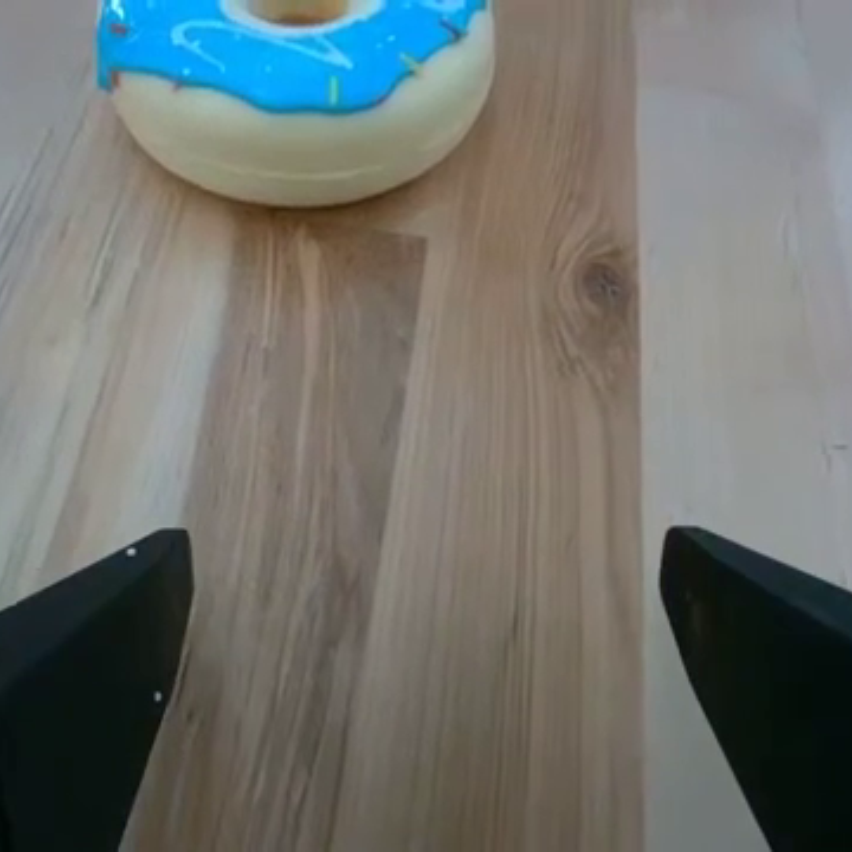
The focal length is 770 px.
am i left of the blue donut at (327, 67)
no

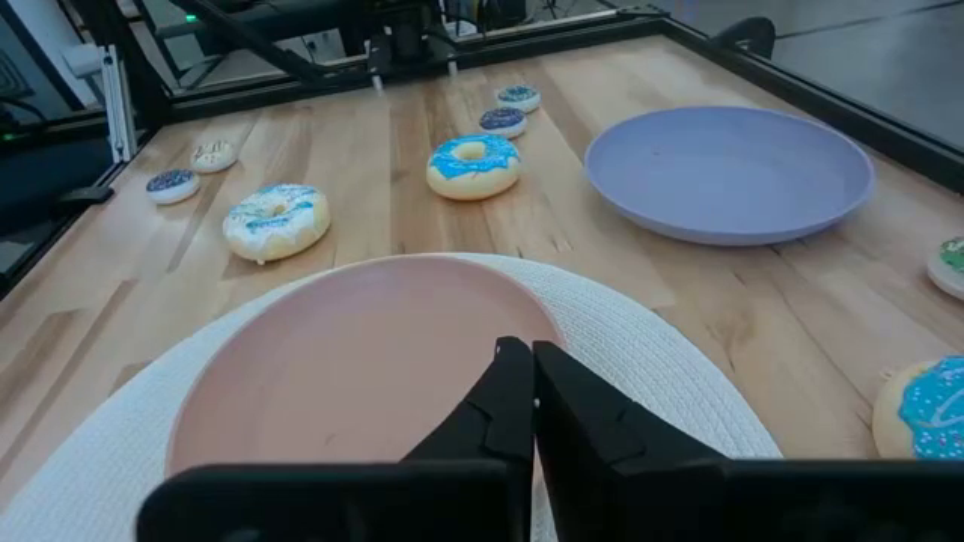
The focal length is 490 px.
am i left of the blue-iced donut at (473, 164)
no

